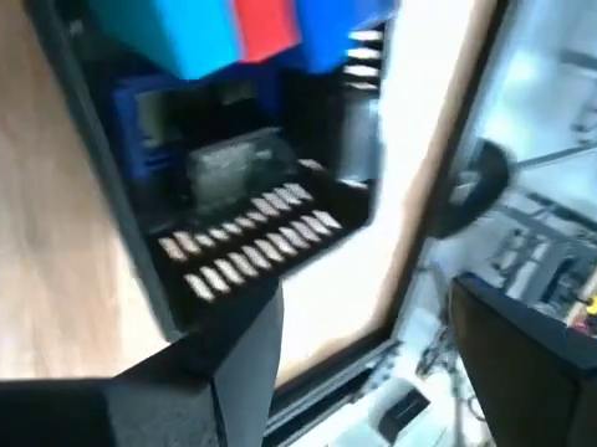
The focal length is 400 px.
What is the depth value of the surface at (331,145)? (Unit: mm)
Depth: 157 millimetres.
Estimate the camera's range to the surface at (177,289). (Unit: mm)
Roughly 160 millimetres.
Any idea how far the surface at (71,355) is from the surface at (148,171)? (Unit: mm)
It comes to 102 millimetres.
